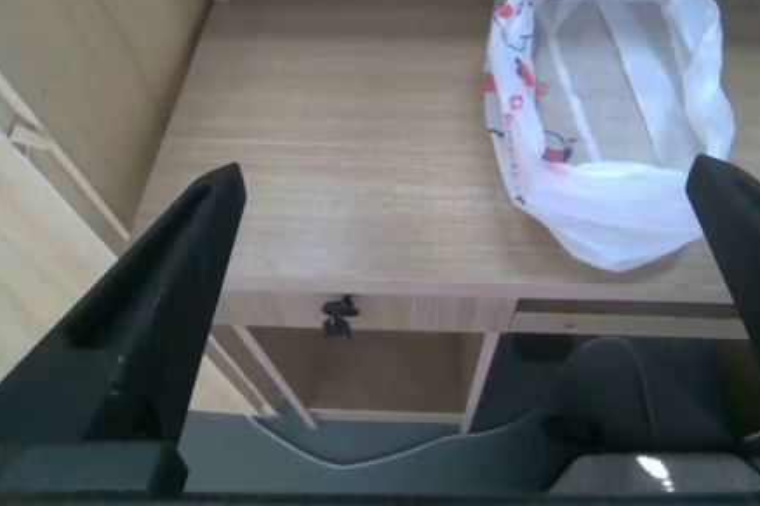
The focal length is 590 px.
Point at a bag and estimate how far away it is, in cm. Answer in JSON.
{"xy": [609, 106], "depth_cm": 52.6}
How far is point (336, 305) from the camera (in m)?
0.472
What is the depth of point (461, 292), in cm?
44.5
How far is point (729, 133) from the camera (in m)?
0.429
